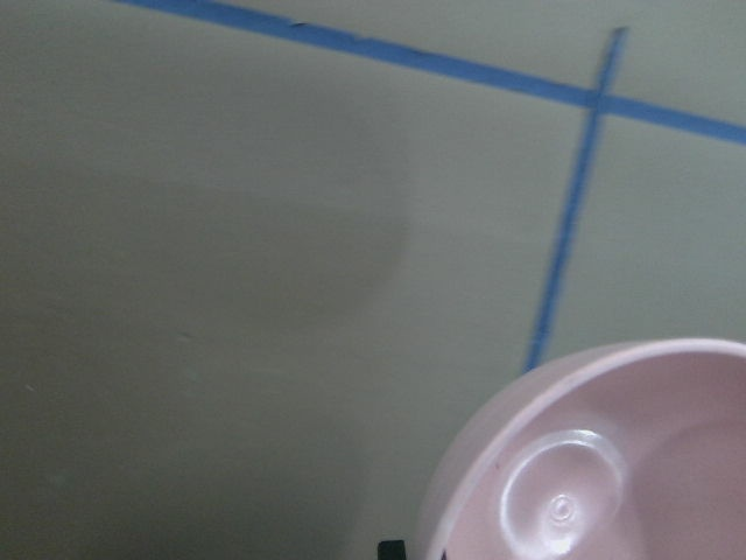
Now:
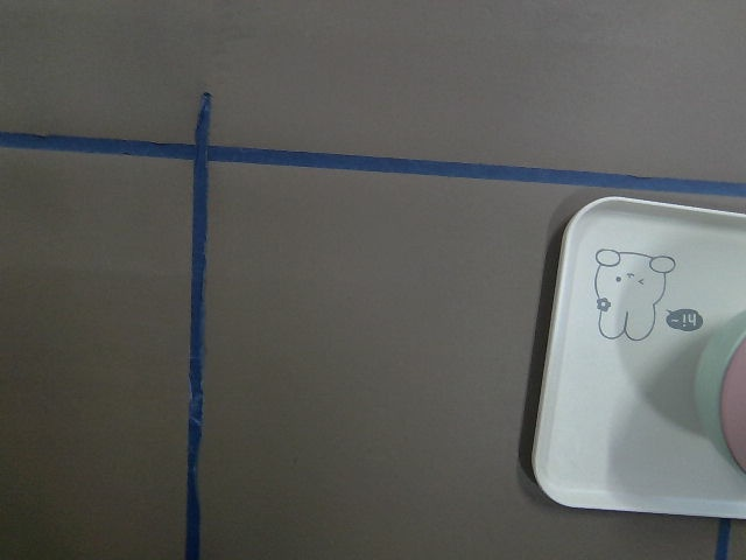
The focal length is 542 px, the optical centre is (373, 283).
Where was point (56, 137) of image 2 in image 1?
[440, 54]
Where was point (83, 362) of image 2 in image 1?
[417, 333]
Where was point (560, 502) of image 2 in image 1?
out of view
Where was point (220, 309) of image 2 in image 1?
[577, 289]
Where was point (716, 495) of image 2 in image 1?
out of view
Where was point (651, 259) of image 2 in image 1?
out of view
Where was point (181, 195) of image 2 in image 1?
[565, 149]
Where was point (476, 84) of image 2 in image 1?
out of view
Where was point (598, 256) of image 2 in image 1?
out of view
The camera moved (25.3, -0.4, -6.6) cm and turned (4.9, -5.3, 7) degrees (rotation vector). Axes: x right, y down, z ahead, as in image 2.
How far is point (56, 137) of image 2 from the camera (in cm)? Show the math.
In image 1: (440, 54)
Lens distortion: small
With the camera's turn undone = (440, 54) rotated by (-4.9, 5.3, -7) degrees = (463, 95)
Parallax in x = 463 - 56 = 407 px
Pixels from centre = 463 - 373 = 90 px
Depth = (focal length · move right - pixels from centre · move ahead) / parallax = (542 · 25.3 - 90 · (-6.6)) / 407 = (13712.6 - (-594)) / 407 = 14306.6 / 407 = 35.2 cm
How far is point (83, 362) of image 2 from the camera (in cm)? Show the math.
In image 1: (417, 333)
Lens distortion: small
With the camera's turn undone = (417, 333) rotated by (-4.9, 5.3, -7) degrees = (478, 372)
Parallax in x = 478 - 83 = 395 px
Pixels from centre = 478 - 373 = 105 px
Depth = (focal length · move right - pixels from centre · move ahead) / parallax = (542 · 25.3 - 105 · (-6.6)) / 395 = (13712.6 - (-693)) / 395 = 14405.6 / 395 = 36.5 cm
